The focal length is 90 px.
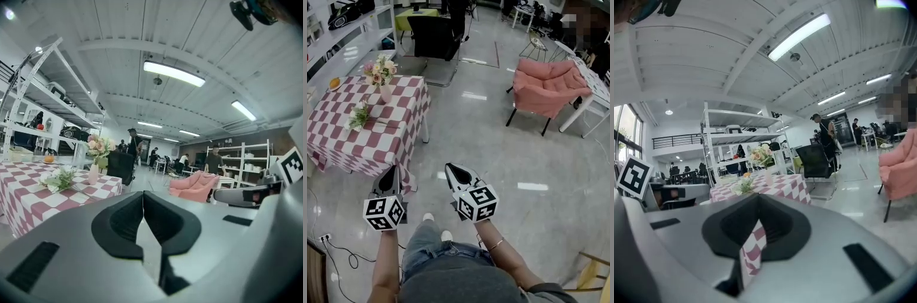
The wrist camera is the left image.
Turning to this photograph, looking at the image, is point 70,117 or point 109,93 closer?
point 70,117

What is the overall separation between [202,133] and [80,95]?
537.8 centimetres

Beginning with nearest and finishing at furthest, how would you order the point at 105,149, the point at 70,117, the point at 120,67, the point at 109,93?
the point at 105,149 → the point at 70,117 → the point at 120,67 → the point at 109,93

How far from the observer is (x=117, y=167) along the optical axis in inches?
62.89

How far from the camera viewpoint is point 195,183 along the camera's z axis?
1750mm

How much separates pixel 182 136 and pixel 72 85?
5025 millimetres

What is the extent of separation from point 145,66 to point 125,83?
4.051 ft

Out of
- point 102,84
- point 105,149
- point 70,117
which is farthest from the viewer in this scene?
point 102,84

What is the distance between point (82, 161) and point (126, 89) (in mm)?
2461

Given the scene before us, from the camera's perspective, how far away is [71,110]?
2.993 feet

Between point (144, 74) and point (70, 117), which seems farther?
point (144, 74)

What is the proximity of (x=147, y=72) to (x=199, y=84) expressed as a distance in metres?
1.217

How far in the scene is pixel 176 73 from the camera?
4.306 ft

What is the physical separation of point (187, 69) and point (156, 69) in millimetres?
748

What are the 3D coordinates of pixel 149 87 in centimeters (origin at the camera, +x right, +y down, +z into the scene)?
(-1.2, -185.8, 229.1)

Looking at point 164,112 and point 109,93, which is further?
point 164,112

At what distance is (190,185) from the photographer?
5.814 feet

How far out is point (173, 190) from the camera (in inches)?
63.24

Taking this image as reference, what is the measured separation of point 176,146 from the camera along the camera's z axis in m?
5.207

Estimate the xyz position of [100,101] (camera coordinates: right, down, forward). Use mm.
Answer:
(-1705, -1720, 2547)

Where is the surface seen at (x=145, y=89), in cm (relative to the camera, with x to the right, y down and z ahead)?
(-13.9, -187.3, 235.8)

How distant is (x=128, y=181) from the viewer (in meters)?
1.609

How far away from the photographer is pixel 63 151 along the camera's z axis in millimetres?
3085
